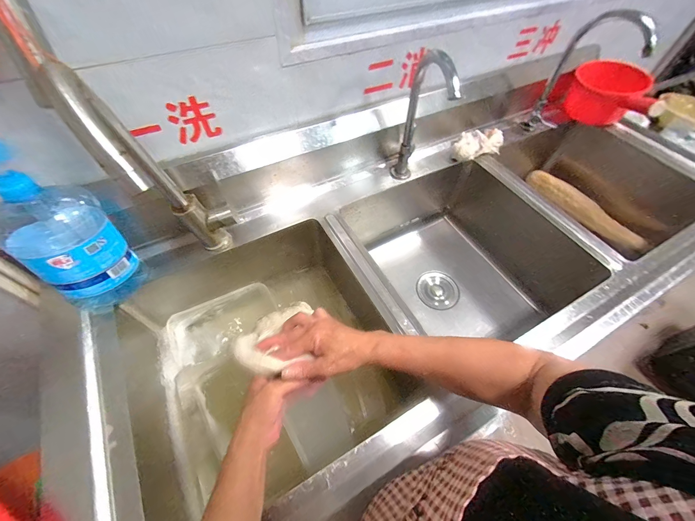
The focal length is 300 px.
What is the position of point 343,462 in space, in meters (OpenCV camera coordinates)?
(-0.005, 0.268, 0.394)

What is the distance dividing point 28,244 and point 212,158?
0.915 ft

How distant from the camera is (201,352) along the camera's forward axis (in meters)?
0.626

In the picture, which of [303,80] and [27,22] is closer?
[27,22]

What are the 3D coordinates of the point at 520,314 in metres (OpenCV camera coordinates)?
(0.423, 0.132, 0.726)

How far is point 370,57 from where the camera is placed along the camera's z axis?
1.885 feet

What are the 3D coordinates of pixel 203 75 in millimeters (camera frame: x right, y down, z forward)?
(-224, -287, 461)

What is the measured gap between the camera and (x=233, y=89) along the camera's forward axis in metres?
0.497

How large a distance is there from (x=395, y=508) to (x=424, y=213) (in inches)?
33.33

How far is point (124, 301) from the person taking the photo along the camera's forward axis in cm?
52.5

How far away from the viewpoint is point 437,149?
83.5cm

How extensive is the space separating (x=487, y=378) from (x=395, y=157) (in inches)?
20.63

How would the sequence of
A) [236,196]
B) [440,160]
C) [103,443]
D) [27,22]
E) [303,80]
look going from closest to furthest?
[27,22], [103,443], [303,80], [236,196], [440,160]

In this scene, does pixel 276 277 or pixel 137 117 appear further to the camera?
pixel 276 277

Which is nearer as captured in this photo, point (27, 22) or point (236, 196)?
point (27, 22)

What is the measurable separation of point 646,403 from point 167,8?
2.116 feet

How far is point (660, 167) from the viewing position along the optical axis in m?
0.805

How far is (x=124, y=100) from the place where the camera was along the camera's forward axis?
1.408ft

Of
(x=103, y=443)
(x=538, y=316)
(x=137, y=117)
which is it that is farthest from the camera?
(x=538, y=316)

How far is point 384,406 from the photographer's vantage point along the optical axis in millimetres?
559

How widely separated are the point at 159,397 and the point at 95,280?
24.2cm

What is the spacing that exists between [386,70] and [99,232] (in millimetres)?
594

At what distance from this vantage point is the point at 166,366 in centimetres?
59.5
